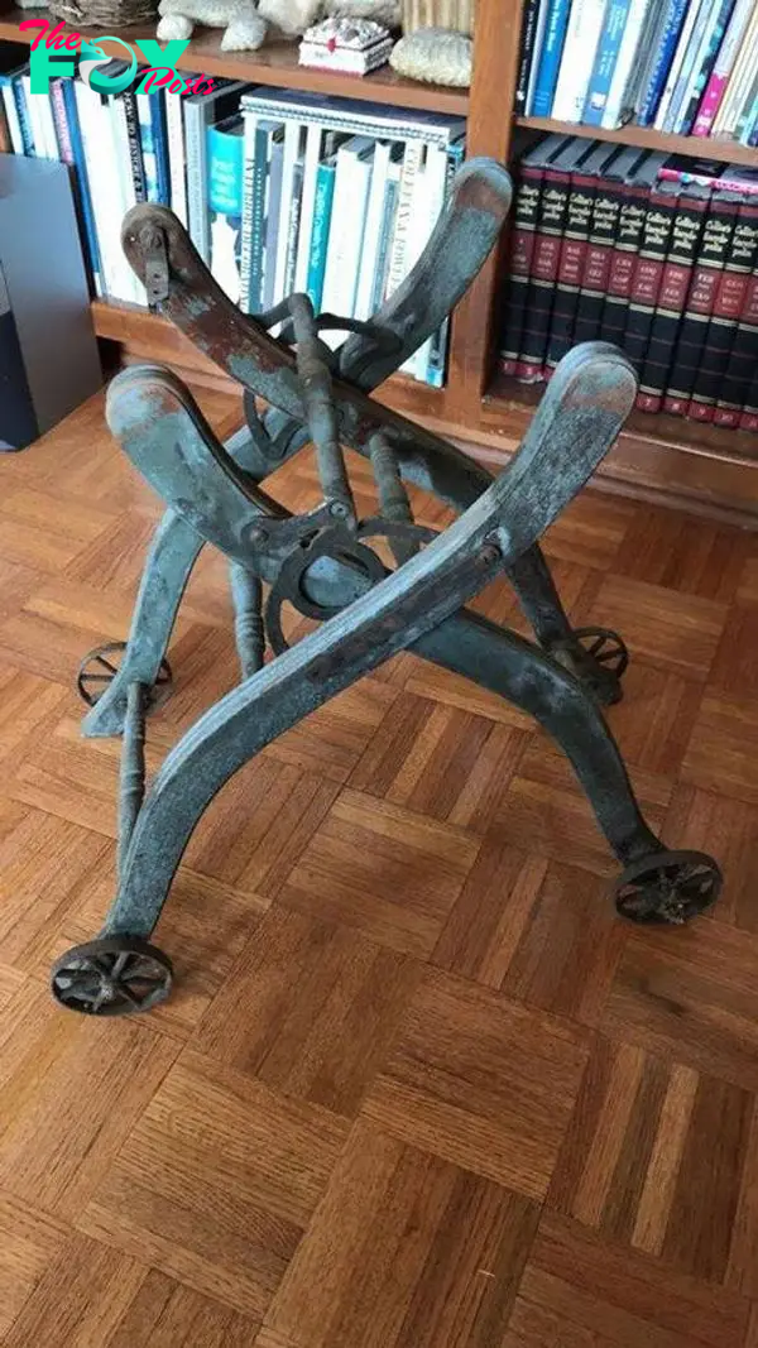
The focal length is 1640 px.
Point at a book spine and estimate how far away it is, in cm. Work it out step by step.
Location: (672, 298)
Edges: (644, 411), (699, 187)
Apparent size = sqrt((699 - 644)^2 + (411 - 187)^2) = 231 px
Physical size ≈ 28.2 cm
Depth = focal length * physical size / apparent size = 1640 * 28.2 / 231 = 200.2 cm
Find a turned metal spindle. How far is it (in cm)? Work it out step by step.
Location: (320, 406)
Edges: (298, 296), (341, 517)
Apparent size = sqrt((341 - 298)^2 + (517 - 296)^2) = 225 px
Physical size ≈ 18.9 cm
Depth = focal length * physical size / apparent size = 1640 * 18.9 / 225 = 137.8 cm
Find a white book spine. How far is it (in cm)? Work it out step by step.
Location: (432, 219)
Edges: (421, 378), (437, 145)
Apparent size = sqrt((437 - 421)^2 + (378 - 145)^2) = 234 px
Physical size ≈ 28.4 cm
Depth = focal length * physical size / apparent size = 1640 * 28.4 / 234 = 199.0 cm
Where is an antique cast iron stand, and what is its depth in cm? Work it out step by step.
Location: (350, 564)
Edges: (154, 1002), (471, 166)
Apparent size = sqrt((471 - 154)^2 + (1002 - 166)^2) = 894 px
Physical size ≈ 77.1 cm
Depth = focal length * physical size / apparent size = 1640 * 77.1 / 894 = 141.4 cm
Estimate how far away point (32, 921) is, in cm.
161.4
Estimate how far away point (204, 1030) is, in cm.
153.4
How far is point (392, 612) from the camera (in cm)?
131.0
